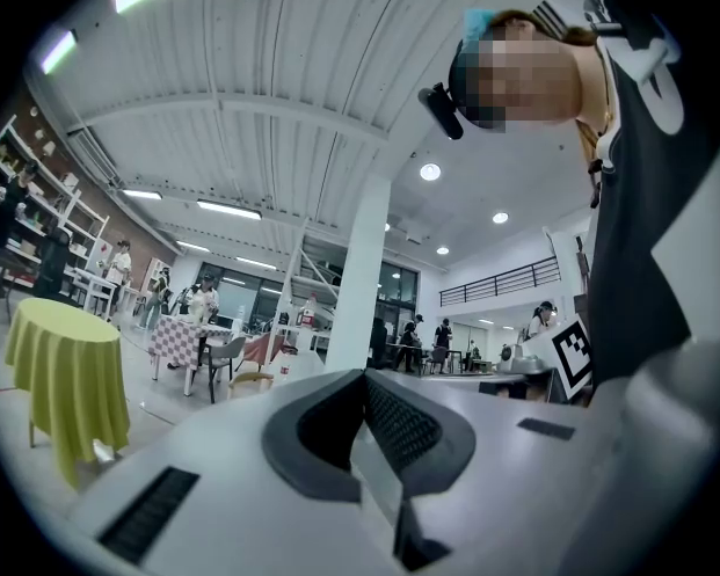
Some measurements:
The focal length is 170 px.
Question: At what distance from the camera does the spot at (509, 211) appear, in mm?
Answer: Roughly 4504mm from the viewpoint.

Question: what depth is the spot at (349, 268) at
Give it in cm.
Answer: Somewhere near 140.5cm.

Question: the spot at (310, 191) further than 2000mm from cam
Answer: Yes.

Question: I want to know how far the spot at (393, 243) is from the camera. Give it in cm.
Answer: Looks like 723.3cm.

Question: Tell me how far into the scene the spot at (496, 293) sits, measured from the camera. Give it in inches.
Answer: Its depth is about 222.9in.

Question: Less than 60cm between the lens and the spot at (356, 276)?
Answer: No.

